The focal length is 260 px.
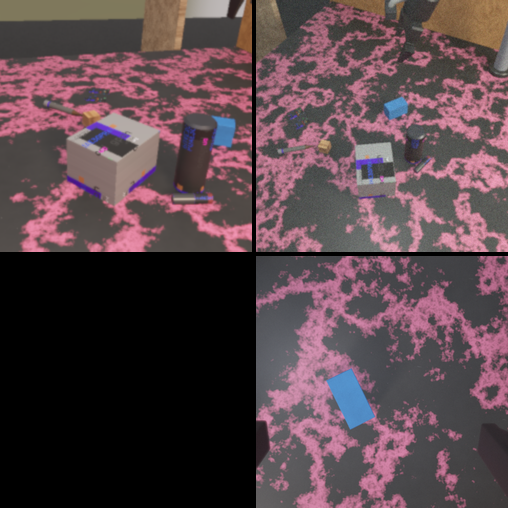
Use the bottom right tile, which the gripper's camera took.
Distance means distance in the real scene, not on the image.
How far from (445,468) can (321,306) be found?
0.306 m

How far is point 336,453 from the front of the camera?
37.5 centimetres

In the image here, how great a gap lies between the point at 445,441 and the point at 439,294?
0.744 feet

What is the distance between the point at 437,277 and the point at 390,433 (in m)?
0.248

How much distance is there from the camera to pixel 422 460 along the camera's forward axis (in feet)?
1.295

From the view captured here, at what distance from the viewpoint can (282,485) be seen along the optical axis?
36.3cm

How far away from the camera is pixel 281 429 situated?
363 mm

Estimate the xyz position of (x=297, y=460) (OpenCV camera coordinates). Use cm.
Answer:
(-12.2, 11.4, 36.6)

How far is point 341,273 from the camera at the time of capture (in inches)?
14.80

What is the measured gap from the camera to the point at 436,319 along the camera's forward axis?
0.398 m

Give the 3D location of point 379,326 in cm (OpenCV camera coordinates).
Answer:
(-0.4, -8.3, 38.5)

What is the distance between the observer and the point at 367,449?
0.382m

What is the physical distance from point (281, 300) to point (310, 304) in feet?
0.133

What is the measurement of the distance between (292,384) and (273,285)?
144 mm

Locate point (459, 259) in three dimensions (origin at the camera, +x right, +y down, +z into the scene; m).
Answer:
(0.119, -0.189, 0.404)

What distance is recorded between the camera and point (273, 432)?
0.361 meters

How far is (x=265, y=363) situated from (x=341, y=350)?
4.35 inches

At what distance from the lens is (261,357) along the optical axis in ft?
1.176
